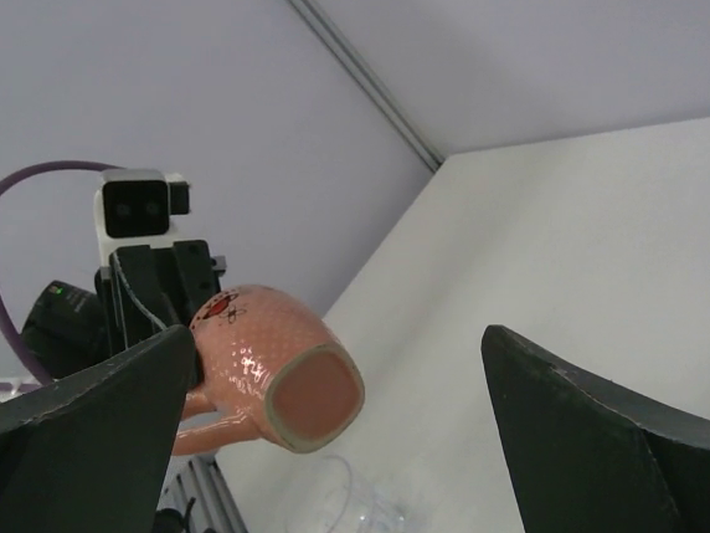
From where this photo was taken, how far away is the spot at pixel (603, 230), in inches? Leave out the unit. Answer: 21
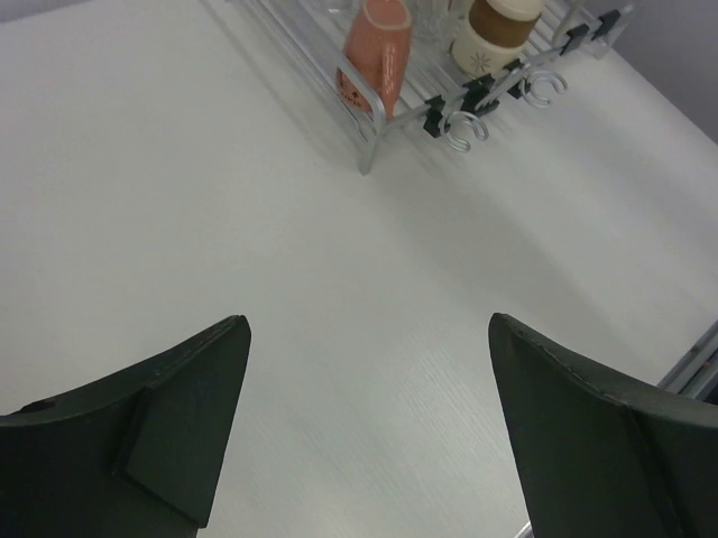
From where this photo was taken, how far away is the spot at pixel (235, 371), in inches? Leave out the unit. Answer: 5
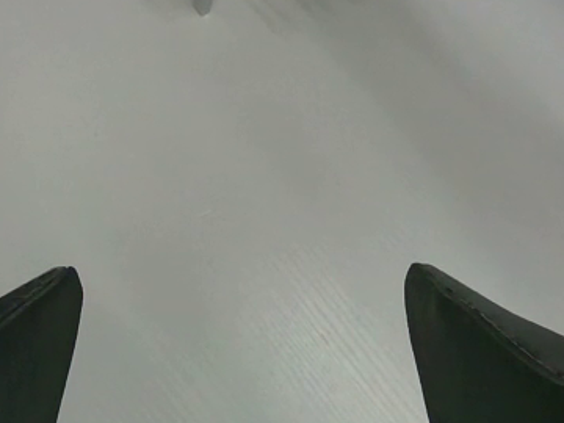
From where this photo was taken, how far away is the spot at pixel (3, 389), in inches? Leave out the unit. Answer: 4
